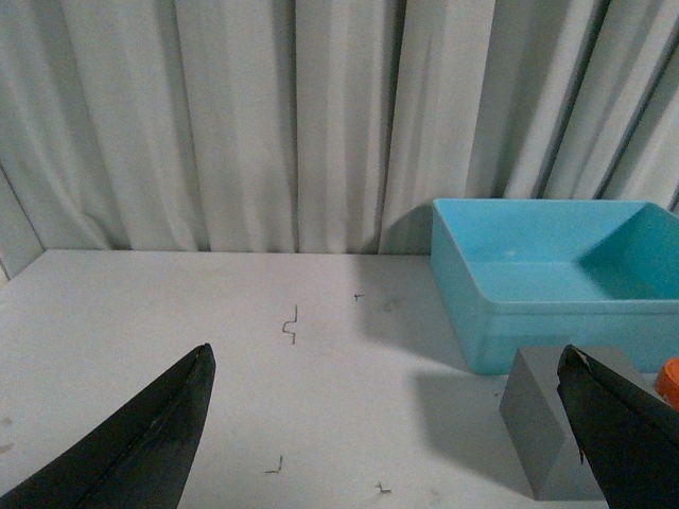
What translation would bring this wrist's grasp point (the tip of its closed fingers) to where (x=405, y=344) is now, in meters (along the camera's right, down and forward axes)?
(0.067, 0.074, 0.383)

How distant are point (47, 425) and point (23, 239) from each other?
1.092 feet

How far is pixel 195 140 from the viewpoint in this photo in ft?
1.764

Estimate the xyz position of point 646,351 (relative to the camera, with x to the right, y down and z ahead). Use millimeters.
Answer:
(311, 92, 424)

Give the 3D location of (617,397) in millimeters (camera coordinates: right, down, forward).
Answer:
(54, 26, 81)

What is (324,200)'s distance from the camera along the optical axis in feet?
1.943

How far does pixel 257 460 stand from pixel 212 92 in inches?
15.99

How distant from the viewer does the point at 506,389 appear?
388 mm

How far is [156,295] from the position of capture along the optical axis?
0.553 meters

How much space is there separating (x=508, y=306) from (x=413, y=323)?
5.91 inches

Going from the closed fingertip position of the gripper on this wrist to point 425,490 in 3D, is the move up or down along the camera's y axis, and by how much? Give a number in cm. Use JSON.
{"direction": "down", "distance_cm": 16.4}

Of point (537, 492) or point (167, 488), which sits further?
point (537, 492)

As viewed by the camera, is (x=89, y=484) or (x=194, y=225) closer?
(x=89, y=484)

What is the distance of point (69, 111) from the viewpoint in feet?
1.730

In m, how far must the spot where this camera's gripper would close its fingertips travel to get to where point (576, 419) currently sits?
0.047

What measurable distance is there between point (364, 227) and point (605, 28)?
37.3 centimetres

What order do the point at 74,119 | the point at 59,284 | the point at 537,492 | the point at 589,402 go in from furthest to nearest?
the point at 59,284, the point at 74,119, the point at 537,492, the point at 589,402

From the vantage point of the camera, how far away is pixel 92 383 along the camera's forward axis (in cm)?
43.0

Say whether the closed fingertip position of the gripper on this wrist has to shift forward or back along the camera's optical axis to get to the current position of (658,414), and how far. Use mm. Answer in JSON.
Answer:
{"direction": "back", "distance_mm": 26}

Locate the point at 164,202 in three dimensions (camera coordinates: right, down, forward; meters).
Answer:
(-0.240, -0.081, 0.582)

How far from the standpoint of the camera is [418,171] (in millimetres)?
561

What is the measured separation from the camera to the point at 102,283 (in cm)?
57.5

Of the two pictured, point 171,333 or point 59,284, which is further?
point 59,284

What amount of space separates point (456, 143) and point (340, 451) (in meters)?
0.393

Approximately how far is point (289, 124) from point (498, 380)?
388mm

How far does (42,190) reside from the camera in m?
0.575

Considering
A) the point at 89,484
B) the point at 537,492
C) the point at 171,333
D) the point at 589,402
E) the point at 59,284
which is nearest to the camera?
the point at 89,484
